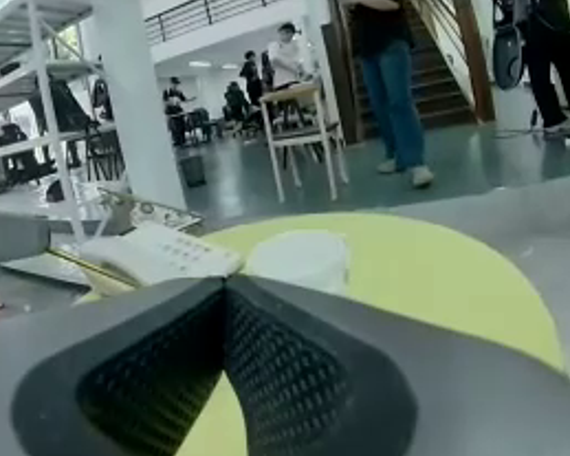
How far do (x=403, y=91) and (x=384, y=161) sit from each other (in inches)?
25.01

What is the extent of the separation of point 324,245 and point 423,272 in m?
0.156

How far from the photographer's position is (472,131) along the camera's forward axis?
2669 millimetres

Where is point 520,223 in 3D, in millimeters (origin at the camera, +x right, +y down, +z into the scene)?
(1195, 46, 1612)

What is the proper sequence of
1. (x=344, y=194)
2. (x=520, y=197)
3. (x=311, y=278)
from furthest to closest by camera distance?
(x=344, y=194), (x=520, y=197), (x=311, y=278)

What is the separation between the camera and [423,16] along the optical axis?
3.647 meters

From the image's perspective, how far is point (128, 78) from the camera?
1.641 meters

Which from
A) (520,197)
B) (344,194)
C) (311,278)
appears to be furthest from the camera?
(344,194)

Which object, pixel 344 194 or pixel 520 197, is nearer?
pixel 520 197

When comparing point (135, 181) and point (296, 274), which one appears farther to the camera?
point (135, 181)

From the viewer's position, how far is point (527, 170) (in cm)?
167.2

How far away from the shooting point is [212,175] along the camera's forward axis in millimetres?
3298

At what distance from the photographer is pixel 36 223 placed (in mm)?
167

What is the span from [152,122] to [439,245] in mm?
1796

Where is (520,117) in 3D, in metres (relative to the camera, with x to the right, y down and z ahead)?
(2.092, -0.803, 2.580)

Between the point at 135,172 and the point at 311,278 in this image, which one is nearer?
the point at 311,278

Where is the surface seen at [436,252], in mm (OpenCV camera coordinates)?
(200, 39, 449)

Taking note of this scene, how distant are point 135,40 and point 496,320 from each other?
2043mm

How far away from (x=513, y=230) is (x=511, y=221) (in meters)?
0.046

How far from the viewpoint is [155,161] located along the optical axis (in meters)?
1.874

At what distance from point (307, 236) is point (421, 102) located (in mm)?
3471

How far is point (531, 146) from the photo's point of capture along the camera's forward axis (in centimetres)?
195.3

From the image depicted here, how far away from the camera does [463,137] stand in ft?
8.363
